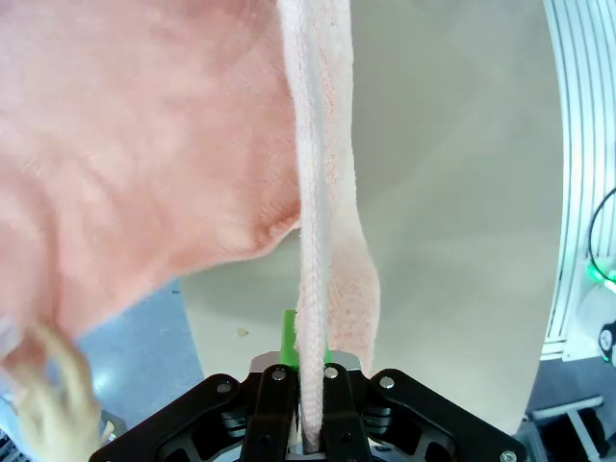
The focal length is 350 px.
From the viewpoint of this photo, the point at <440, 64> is 38.1 centimeters away.
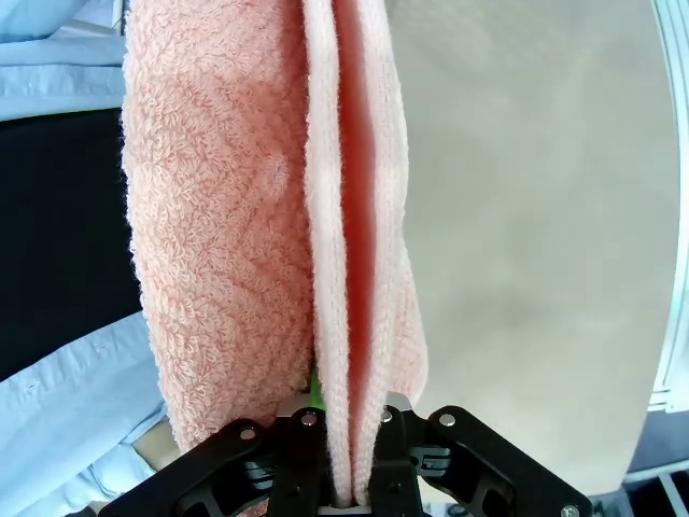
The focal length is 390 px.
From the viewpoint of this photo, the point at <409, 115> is 44.7 centimeters away.
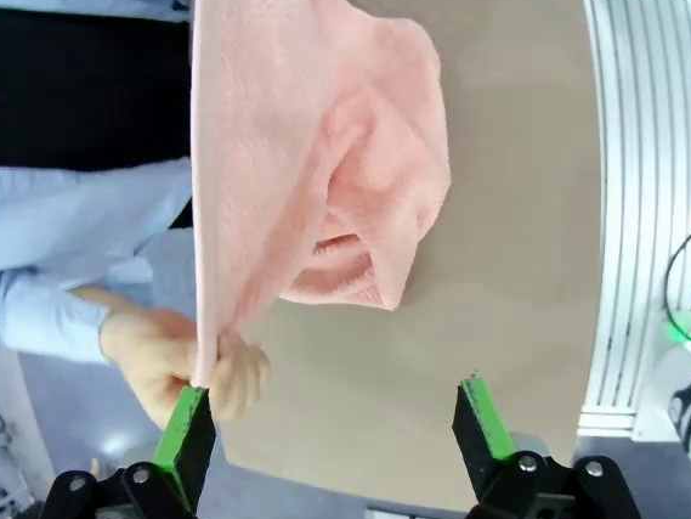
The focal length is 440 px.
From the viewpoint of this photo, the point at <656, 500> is 127.5 centimeters away.
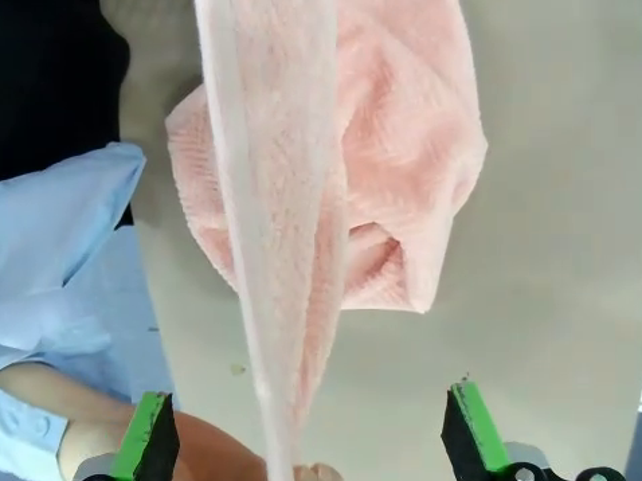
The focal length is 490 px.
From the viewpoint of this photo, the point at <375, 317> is 52.0 centimeters away.
